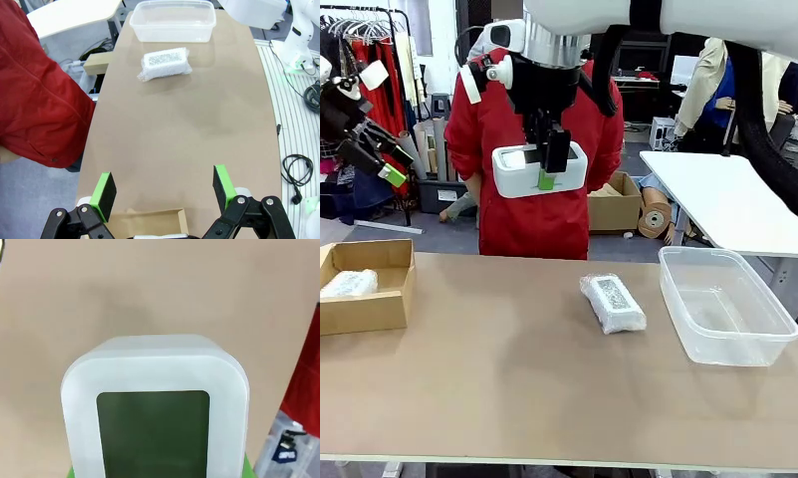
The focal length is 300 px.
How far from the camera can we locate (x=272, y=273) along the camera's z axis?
531mm

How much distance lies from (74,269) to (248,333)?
33.5cm

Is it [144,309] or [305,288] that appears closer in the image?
[144,309]

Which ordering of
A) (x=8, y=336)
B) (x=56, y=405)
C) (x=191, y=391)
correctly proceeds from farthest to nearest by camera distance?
(x=56, y=405) > (x=8, y=336) > (x=191, y=391)

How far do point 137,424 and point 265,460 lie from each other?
181.6 centimetres

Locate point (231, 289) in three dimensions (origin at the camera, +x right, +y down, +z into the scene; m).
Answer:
(0.129, -0.125, 0.525)

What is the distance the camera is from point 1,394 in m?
0.50

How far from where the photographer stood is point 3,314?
0.46 m

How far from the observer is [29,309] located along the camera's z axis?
46.8cm

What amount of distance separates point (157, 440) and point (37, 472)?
55.1 cm

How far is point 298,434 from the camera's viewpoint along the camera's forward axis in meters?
1.76

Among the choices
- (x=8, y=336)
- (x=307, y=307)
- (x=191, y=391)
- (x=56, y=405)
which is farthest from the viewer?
(x=307, y=307)

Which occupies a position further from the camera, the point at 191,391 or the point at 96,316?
the point at 96,316

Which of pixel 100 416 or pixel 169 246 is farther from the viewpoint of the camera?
pixel 169 246

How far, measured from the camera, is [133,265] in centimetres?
48.2

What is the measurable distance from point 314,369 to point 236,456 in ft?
2.12

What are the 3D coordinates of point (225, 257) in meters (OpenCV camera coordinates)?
(0.116, -0.180, 0.506)

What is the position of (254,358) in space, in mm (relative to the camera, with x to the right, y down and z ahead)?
(186, -1, 574)

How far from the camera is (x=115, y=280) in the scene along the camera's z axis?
1.585 feet

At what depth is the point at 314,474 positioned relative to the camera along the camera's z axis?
205.9 centimetres

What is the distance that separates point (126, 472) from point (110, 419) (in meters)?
0.02

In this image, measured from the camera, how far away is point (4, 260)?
43.5 centimetres

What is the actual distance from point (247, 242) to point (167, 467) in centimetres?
49.3
